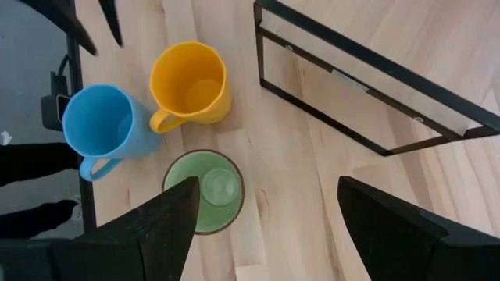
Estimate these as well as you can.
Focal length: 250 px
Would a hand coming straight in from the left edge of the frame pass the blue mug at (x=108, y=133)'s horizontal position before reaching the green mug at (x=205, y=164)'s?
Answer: yes
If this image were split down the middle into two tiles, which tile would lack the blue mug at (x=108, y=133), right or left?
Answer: right
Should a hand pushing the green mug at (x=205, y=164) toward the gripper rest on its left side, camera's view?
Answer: yes
